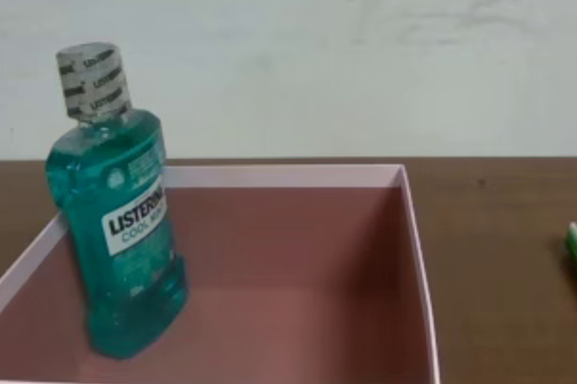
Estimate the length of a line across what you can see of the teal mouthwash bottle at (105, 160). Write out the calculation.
Actual span: about 17.6 cm
Endpoints: (86, 44), (136, 351)
Apparent span = sqrt((136 - 86)^2 + (351 - 44)^2) = 311 px
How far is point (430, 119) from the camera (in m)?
0.61
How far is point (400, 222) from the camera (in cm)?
36.9
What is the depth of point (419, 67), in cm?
59.1
